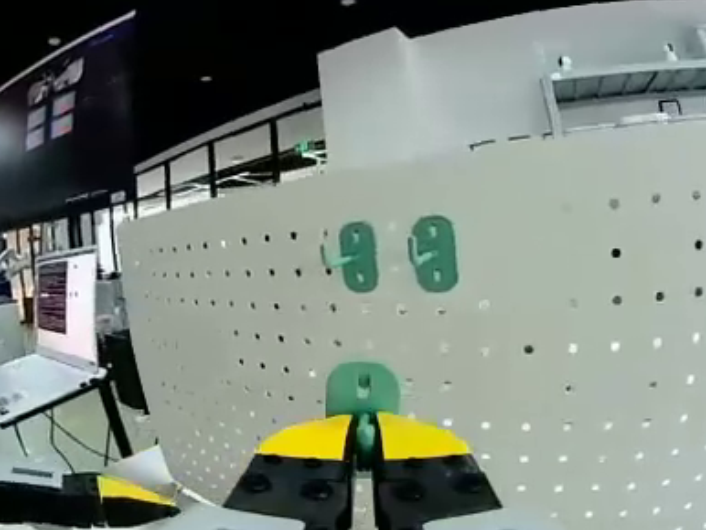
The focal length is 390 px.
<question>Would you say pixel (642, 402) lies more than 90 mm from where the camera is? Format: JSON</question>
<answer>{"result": true}</answer>
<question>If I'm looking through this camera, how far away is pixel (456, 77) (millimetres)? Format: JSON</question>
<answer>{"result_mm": 2474}</answer>
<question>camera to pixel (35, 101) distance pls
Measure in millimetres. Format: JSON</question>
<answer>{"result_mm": 539}</answer>
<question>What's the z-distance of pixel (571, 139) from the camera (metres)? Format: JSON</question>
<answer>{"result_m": 0.174}</answer>
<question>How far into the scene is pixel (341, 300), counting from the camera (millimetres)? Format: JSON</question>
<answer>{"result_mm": 260}</answer>
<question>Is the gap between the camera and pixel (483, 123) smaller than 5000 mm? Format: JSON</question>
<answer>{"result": true}</answer>
